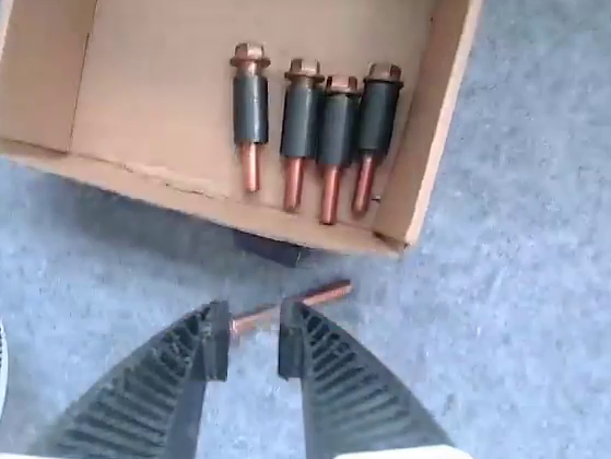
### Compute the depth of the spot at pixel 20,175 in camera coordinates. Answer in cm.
About 28.2 cm.

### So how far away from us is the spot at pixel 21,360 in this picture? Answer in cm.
I'd estimate 28.1 cm.

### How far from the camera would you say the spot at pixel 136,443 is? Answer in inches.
It's about 3.2 in away.

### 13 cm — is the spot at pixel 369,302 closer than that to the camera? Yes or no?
no

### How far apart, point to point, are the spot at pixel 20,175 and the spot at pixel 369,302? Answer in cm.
Around 21.3 cm.

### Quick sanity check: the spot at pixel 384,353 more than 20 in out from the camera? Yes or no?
no

